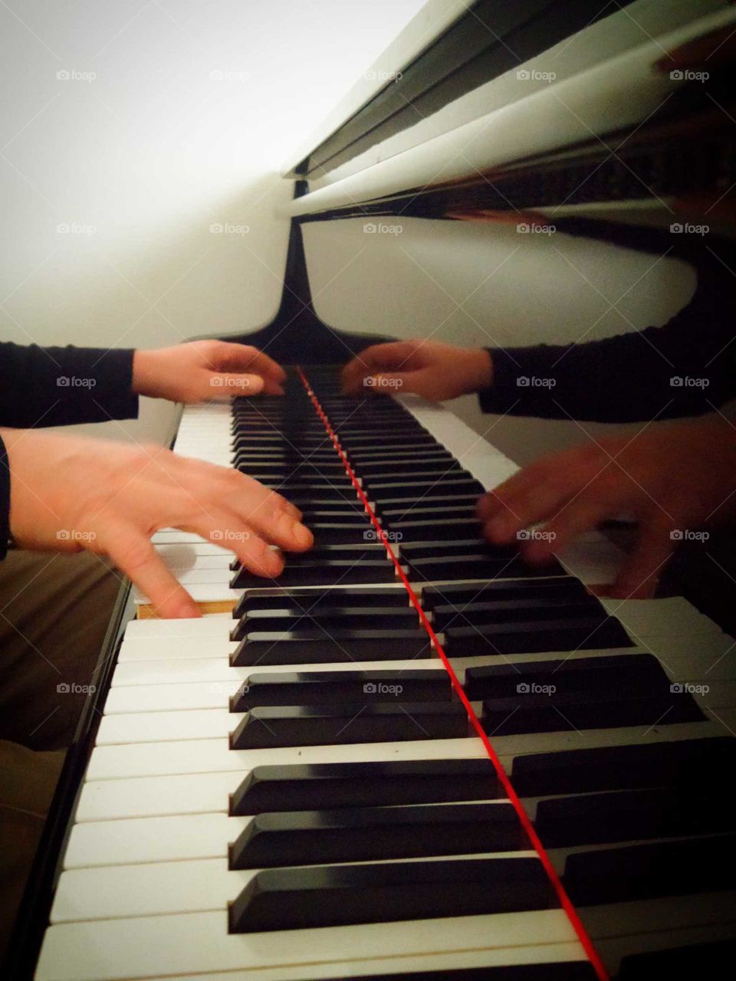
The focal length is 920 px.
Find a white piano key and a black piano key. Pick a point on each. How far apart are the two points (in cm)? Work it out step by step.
White piano key: at (169, 888), depth ~ 27.7 cm
Black piano key: at (386, 893), depth ~ 27.0 cm
Offset in the image plane ~ 6.5 cm
Depth offset = 27.7 - 27.0 = 0.7 cm
Distance = sqrt(offset in the image plane**2 + depth offset**2) = sqrt(6.5**2 + 0.7**2) = 6.5 cm
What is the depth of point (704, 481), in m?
0.263
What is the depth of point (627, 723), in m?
0.299
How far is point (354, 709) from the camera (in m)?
0.324
